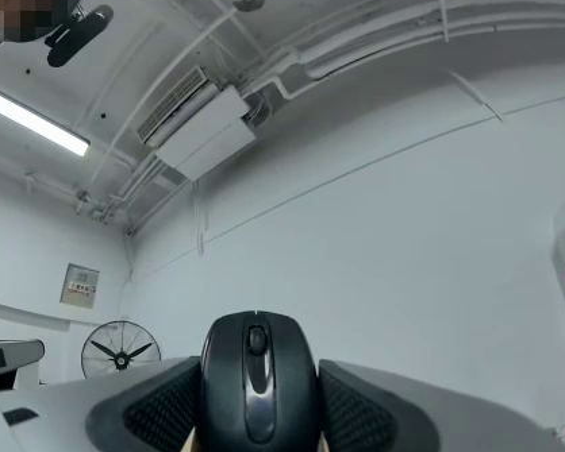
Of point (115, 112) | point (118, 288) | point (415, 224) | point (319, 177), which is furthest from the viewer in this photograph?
point (118, 288)

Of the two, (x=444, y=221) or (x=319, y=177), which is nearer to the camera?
(x=444, y=221)

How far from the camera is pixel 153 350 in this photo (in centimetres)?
150.9

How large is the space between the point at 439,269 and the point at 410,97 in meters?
1.344

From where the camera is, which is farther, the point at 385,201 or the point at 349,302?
the point at 385,201

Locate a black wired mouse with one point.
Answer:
(258, 422)

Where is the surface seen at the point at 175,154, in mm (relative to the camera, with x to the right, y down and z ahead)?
(-1000, -714, 1777)

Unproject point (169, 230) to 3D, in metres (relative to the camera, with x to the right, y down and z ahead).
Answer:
(-1.399, 0.018, 2.320)

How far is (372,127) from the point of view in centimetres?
145.3

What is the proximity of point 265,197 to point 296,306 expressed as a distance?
91.9 cm

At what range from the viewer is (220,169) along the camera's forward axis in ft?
7.440

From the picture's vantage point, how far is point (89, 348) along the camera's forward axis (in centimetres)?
114.5

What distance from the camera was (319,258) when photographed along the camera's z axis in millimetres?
1210

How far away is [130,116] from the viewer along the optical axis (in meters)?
1.439

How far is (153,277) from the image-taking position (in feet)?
6.916

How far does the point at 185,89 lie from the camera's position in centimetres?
139.9

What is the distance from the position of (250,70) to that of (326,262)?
166.1cm

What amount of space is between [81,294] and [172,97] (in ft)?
8.481
